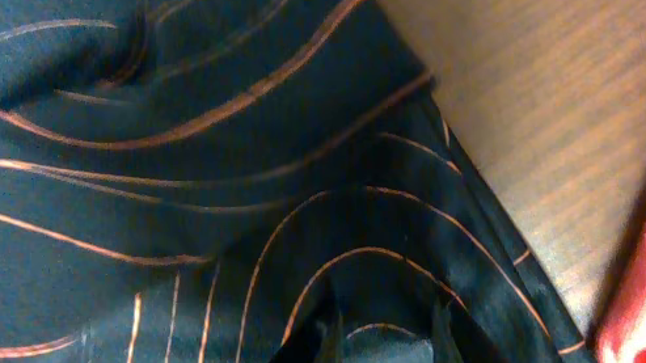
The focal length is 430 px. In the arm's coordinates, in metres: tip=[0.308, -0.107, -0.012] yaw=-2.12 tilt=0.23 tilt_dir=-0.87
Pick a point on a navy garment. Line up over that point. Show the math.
Navy garment: pixel (237, 219)
Going straight down, the gripper lands at: (382, 326)
Error right in the picture ≈ -0.030 m
Error up in the picture ≈ 0.025 m
Picture right, in the arm's axes = (cos(yaw), sin(yaw)) = (cos(-2.12), sin(-2.12)) = (-0.522, -0.853)
Picture up, in the arm's axes = (-sin(yaw), cos(yaw)) = (0.853, -0.522)
Move = error right · picture right + error up · picture up = -0.030 · (-0.522, -0.853) + 0.025 · (0.853, -0.522) = (0.037, 0.013) m
Target = tip + move = (0.308, -0.107) + (0.037, 0.013) = (0.345, -0.094) m
Distance to move = √(0.037² + 0.013²) = 0.039 m
Already lined up (within 0.02 m)? 0.039 ≥ 0.02, so no
